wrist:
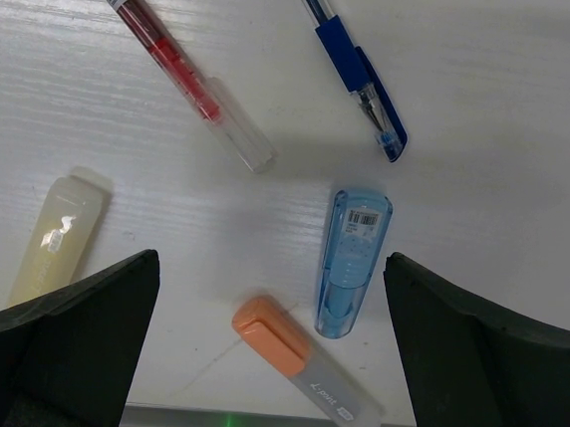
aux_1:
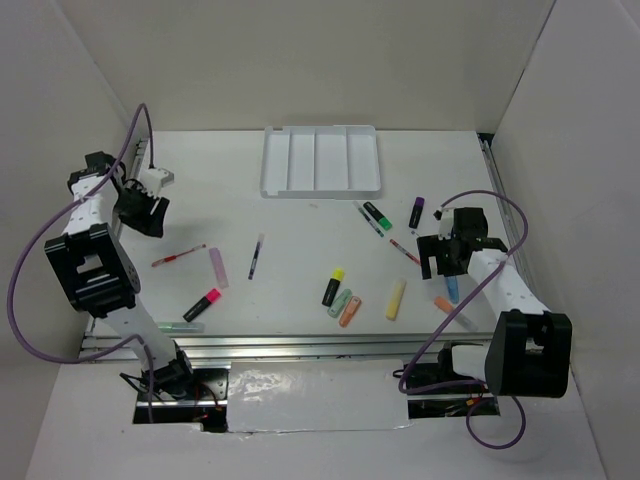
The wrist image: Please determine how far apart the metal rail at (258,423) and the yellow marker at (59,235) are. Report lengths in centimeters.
17.3
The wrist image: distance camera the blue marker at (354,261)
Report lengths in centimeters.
18.8
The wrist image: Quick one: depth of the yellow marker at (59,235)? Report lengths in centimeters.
18.2
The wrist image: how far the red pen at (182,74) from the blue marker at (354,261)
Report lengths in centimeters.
11.3
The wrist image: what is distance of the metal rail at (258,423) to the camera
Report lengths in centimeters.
25.7
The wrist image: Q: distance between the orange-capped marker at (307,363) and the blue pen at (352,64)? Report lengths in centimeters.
15.4
